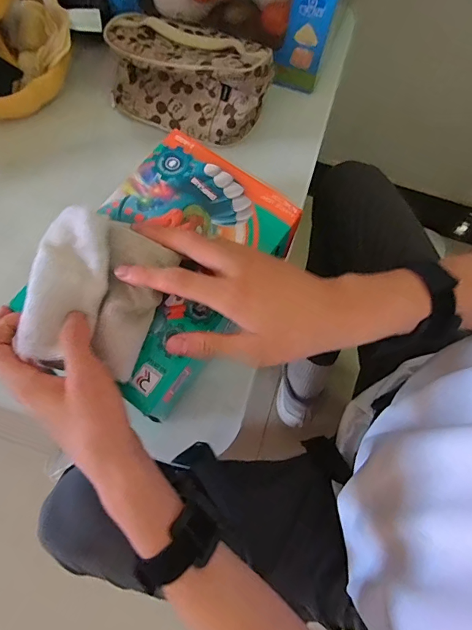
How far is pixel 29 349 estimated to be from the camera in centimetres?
27.8

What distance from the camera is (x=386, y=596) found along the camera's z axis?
0.319 m

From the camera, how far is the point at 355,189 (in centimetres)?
64.1

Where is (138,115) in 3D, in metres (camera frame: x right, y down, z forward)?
(-0.128, -0.261, 0.522)

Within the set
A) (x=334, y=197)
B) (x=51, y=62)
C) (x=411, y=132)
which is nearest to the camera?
(x=51, y=62)

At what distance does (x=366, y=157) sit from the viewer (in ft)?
3.373

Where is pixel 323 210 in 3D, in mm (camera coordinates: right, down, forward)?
(136, -164, 641)

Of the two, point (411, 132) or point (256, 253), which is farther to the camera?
point (411, 132)

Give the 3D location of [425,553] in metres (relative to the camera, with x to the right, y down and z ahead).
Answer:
(0.131, 0.165, 0.295)

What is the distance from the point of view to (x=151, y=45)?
0.459 metres

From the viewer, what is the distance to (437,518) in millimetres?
294

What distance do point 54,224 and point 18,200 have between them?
263 mm

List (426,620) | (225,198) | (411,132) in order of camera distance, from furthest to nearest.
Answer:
1. (411,132)
2. (225,198)
3. (426,620)

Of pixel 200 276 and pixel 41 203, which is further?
pixel 41 203

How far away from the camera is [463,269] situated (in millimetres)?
328

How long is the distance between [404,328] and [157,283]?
19.5 centimetres

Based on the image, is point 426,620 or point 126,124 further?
point 126,124

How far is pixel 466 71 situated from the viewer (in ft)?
2.606

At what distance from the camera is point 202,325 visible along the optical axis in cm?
33.9

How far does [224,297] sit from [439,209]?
0.949 meters

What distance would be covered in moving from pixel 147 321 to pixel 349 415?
12.20 inches

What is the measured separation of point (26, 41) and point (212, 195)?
38.6cm

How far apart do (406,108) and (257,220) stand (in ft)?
2.479
